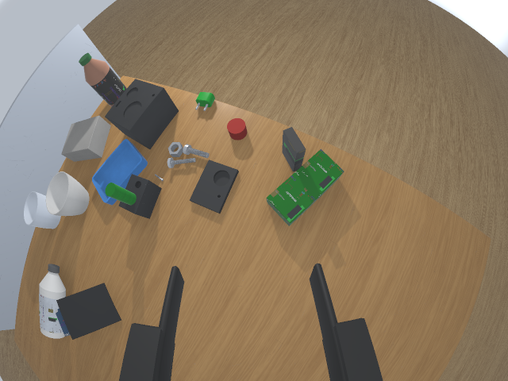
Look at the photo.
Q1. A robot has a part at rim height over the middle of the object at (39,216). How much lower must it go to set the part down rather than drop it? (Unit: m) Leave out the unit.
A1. 0.078

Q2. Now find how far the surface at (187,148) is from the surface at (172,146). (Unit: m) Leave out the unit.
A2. 0.037

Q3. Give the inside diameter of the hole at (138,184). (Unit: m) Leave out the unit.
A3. 0.013

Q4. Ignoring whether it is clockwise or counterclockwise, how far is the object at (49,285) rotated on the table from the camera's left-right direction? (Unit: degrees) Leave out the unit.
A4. 82

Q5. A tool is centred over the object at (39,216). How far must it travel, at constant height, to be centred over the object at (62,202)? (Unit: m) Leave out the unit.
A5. 0.122

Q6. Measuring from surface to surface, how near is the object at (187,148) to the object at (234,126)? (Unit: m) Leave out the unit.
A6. 0.051

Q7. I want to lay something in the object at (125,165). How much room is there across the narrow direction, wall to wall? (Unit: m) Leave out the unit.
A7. 0.075

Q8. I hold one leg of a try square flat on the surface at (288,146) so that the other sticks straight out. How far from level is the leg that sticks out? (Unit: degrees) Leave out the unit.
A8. 1

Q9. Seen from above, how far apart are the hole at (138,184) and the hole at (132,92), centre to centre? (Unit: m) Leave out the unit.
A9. 0.193

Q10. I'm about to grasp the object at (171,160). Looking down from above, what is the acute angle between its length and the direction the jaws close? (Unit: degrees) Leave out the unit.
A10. 1

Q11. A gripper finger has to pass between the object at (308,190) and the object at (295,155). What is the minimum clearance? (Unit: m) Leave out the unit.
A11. 0.005

